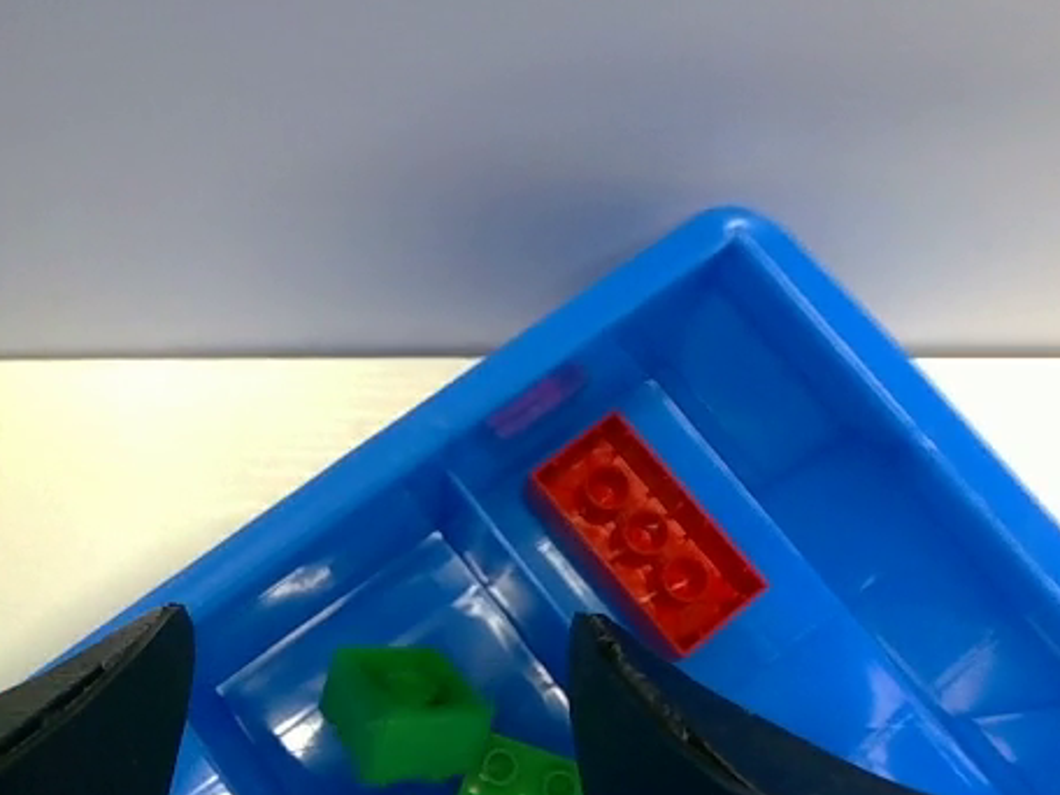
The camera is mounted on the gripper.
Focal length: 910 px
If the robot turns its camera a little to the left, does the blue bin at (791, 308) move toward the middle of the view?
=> No.
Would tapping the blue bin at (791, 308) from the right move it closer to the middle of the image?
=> Yes.
